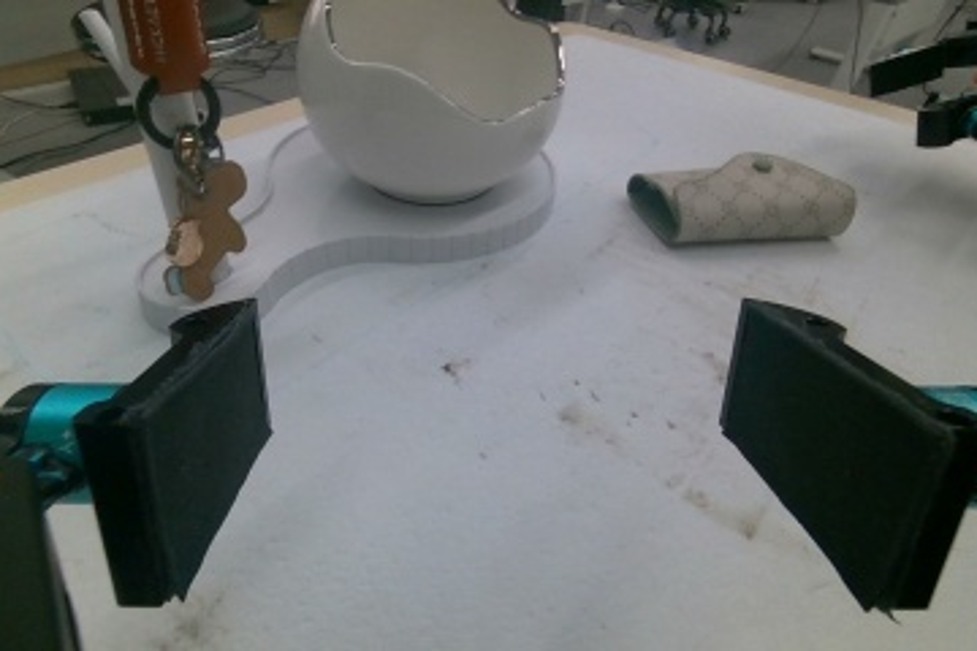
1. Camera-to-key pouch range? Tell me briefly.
About 31.9 cm.
